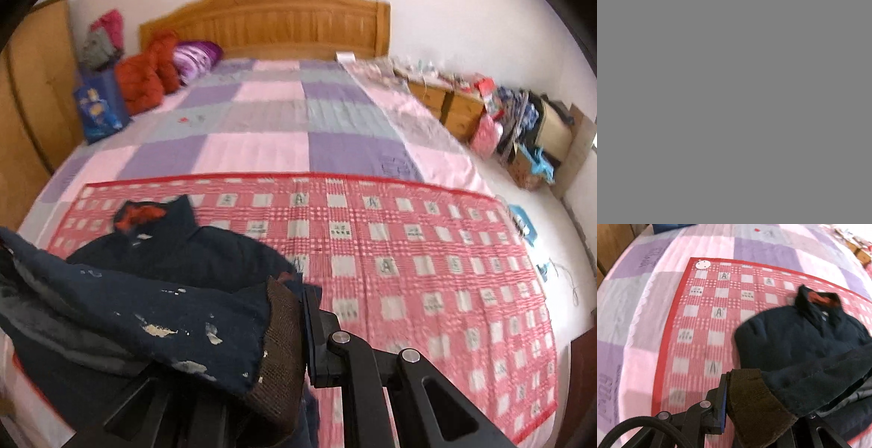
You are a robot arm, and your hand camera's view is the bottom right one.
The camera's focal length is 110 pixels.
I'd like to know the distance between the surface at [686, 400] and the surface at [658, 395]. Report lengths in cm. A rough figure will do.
7 cm

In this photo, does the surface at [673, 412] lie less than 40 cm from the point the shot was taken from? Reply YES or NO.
YES

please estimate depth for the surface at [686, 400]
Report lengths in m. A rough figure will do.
0.19 m

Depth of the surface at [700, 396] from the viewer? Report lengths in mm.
201 mm

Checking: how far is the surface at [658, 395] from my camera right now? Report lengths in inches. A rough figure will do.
7 in

